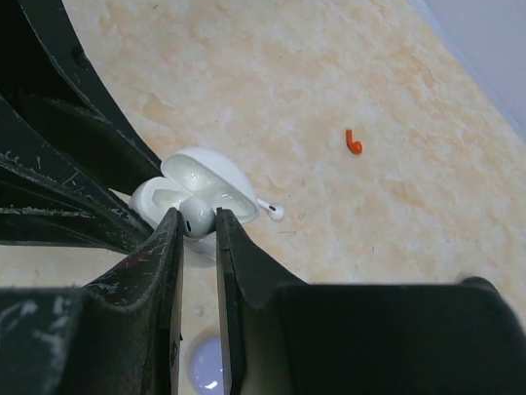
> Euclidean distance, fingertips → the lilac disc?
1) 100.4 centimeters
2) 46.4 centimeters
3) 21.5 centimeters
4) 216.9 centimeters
3
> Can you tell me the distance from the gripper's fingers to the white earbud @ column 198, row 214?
0.3 centimeters.
